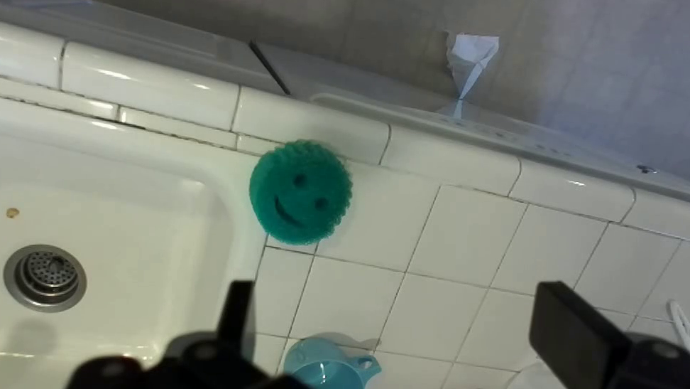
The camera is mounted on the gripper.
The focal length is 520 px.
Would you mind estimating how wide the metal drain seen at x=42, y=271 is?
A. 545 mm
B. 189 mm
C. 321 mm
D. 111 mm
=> D
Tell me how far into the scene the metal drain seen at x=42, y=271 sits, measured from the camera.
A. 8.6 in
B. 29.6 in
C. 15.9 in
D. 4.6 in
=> B
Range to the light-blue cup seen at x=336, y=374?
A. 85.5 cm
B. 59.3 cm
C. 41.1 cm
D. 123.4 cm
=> B
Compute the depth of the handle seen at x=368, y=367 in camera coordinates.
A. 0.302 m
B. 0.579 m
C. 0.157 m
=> B
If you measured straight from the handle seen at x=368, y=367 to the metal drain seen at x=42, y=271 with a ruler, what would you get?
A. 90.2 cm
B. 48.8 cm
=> B
